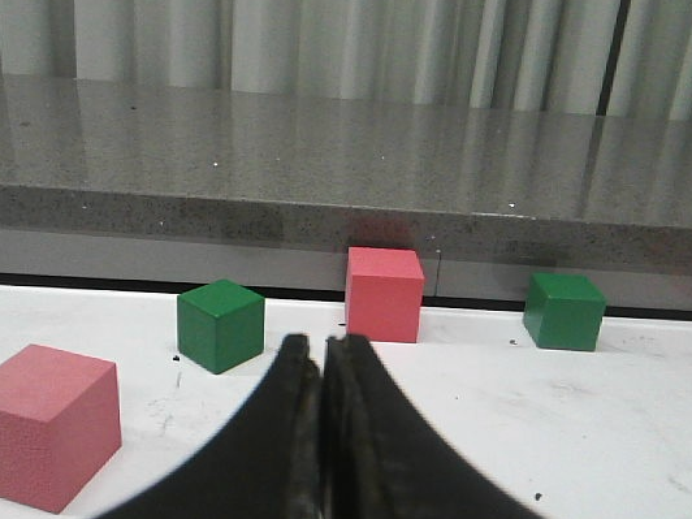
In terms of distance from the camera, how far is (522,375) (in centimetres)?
50.7

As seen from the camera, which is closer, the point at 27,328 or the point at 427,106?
the point at 27,328

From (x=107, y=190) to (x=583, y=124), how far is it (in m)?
0.797

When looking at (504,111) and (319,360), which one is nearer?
(319,360)

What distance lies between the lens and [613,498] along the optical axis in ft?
1.273

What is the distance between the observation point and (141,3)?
1127mm

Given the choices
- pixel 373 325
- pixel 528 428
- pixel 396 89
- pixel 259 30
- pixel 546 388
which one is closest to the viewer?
pixel 528 428

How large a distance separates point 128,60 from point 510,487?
3.418 feet

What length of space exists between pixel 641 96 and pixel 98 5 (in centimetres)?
99.4

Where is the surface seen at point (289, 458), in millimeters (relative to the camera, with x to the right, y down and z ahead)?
(-7, 23, 76)

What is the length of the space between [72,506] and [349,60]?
36.44 inches

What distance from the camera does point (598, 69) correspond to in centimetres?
114.7

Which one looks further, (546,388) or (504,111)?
(504,111)

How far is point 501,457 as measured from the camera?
16.34 inches

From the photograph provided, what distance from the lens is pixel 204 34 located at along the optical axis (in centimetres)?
114.2

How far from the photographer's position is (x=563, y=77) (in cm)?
117.2

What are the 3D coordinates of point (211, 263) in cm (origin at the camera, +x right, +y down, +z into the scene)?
(-12.5, 0.4, 59.2)

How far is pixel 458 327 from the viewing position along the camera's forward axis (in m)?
0.571

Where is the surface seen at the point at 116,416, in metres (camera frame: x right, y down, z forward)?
(-0.137, 0.094, 0.384)

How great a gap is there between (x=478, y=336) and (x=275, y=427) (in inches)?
19.37

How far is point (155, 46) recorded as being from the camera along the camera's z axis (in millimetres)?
1150

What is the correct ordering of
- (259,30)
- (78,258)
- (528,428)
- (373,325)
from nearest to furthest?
(528,428) < (373,325) < (78,258) < (259,30)

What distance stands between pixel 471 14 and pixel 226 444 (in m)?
1.168
